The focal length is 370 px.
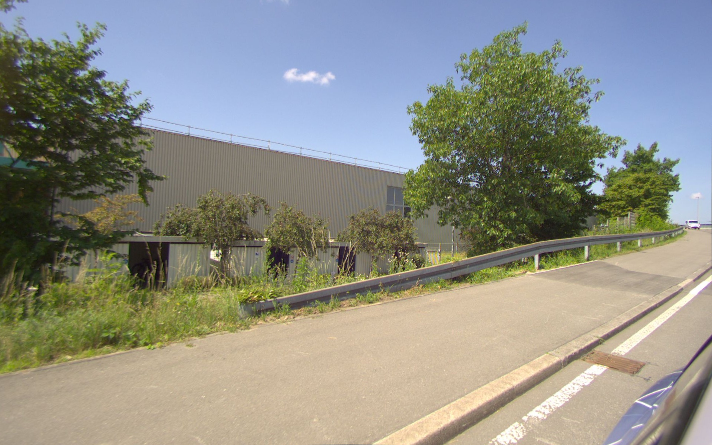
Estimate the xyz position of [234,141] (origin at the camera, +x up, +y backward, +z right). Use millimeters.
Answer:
(5739, -28407, -9043)

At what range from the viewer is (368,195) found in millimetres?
36566

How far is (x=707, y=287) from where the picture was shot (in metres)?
8.01

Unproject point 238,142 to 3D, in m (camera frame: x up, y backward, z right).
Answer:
(5.67, -28.52, -8.73)

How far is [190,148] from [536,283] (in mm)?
24974

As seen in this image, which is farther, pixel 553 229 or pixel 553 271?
pixel 553 229

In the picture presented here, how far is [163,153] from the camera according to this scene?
25264 millimetres

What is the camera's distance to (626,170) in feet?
152

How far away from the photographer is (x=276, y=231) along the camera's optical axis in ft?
51.0

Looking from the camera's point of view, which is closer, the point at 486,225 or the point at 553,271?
the point at 553,271

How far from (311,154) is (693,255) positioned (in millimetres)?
25819

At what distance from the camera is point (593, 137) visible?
50.9ft

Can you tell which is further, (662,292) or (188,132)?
(188,132)

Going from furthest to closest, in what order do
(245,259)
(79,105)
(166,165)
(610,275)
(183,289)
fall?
1. (166,165)
2. (245,259)
3. (183,289)
4. (610,275)
5. (79,105)

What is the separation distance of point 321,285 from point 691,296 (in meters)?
16.0

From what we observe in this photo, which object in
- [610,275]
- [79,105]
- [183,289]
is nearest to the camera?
[79,105]

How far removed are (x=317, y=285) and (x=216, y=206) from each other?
22.7 ft

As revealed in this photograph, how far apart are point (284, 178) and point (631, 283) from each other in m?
26.2

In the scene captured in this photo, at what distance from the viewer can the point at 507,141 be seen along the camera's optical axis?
1662 centimetres

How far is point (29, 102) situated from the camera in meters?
6.39

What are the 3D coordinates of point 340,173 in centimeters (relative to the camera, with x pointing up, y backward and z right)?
(404, -3441, -105)

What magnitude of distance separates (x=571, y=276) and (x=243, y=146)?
82.9 feet

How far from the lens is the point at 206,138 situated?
1061 inches
